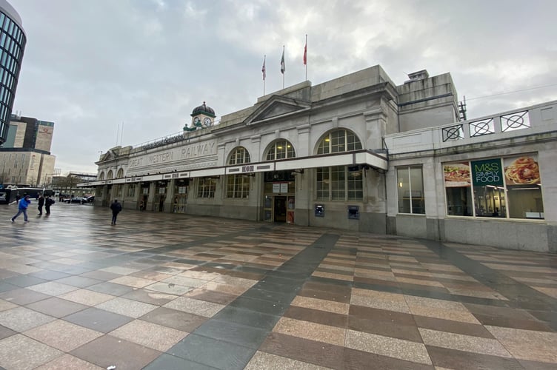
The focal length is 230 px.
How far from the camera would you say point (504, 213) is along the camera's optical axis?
10.7 metres

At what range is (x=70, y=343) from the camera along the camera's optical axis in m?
2.84

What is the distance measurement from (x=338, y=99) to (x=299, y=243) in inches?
458

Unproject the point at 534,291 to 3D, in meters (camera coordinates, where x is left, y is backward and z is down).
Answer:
(-5.54, -5.05, 2.32)

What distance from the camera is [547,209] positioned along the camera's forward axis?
970 cm

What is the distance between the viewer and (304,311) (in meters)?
3.93

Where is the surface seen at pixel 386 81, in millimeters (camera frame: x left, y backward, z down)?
(-7697, -16656, -7432)

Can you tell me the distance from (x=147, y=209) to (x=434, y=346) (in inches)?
1491

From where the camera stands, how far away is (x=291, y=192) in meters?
20.0

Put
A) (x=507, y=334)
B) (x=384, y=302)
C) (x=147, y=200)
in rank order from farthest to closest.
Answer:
(x=147, y=200), (x=384, y=302), (x=507, y=334)

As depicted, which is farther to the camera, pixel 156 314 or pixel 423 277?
pixel 423 277

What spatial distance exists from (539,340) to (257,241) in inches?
346

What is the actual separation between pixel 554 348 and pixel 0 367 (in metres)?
6.43

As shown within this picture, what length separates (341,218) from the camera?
640 inches

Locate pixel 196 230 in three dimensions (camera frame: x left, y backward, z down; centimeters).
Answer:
(489, -1395, 272)

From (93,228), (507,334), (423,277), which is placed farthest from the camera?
(93,228)

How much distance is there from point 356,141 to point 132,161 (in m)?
36.9

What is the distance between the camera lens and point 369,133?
51.8ft

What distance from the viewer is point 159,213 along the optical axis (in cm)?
2831

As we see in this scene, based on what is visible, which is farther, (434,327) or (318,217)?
(318,217)

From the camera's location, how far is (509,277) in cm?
605

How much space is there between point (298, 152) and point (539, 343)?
16.9 metres

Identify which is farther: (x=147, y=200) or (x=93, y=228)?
(x=147, y=200)
